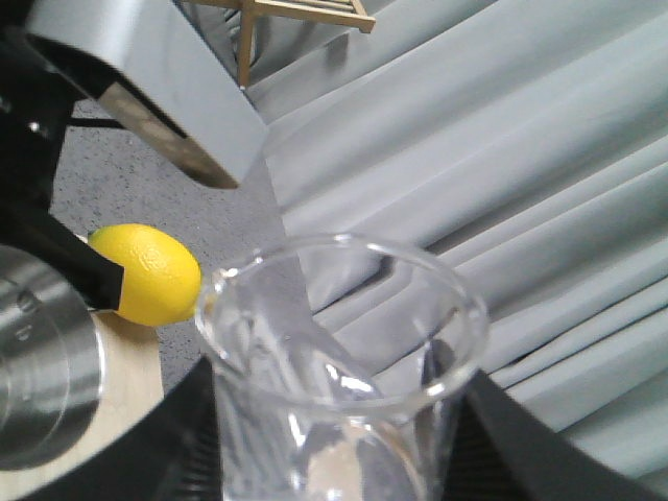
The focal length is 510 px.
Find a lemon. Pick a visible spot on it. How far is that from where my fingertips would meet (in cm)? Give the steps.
Where the fingertips would meet: pixel (340, 377), depth ≈ 11.7 cm
Lemon: pixel (163, 273), depth ≈ 35.3 cm
Ahead = object depth − fingertip depth = 35.3 − 11.7 = 23.6 cm
Right of the fingertips ≈ -12.1 cm
Down from the fingertips ≈ -0.8 cm
Total distance = √(ahead² + right² + down²) = √(23.6² + (-12.1)² + (-0.8)²) = 26.5 cm
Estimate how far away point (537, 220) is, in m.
0.62
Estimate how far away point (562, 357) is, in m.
0.56
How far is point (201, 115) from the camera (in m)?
0.13
